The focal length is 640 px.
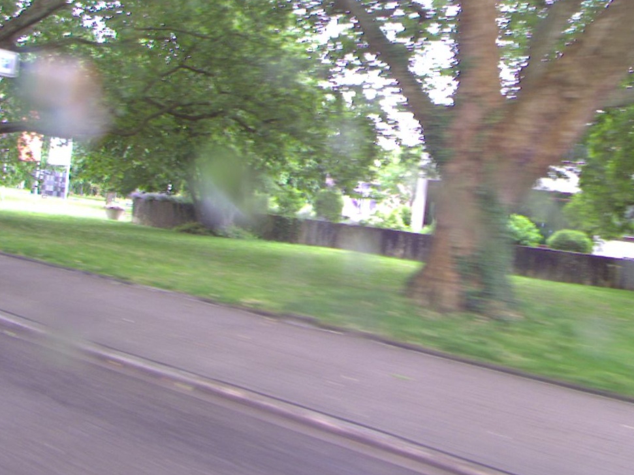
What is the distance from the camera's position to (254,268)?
16.4m

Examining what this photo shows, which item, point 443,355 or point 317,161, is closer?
point 443,355

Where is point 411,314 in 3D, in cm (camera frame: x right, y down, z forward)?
(142, 111, 948)

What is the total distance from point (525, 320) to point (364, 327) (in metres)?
2.52

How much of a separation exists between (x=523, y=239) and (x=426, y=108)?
1904cm

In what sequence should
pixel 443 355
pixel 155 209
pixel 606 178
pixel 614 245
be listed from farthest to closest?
pixel 155 209, pixel 614 245, pixel 606 178, pixel 443 355

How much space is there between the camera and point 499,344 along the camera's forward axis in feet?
26.5

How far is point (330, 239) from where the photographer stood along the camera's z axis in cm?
3162

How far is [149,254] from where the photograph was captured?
16.8m

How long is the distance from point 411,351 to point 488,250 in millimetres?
2398

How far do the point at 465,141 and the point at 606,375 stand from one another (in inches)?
162

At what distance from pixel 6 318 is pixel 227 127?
49.6 ft

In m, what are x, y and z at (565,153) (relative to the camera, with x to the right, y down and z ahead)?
(4.22, -1.37, 10.58)

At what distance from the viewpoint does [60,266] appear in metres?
13.0

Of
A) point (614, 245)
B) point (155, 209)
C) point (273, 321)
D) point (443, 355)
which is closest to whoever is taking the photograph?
point (443, 355)

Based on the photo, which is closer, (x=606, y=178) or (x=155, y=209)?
(x=606, y=178)

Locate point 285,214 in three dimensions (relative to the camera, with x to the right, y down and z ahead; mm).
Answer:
(-1540, -1133, 33909)

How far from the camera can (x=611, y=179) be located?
66.1 feet

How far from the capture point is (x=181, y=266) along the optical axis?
14.2m

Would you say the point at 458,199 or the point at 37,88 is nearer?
the point at 458,199

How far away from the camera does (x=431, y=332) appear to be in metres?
8.43

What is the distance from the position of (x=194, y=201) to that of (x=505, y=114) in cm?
2533

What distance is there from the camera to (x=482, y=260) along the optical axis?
31.2 feet
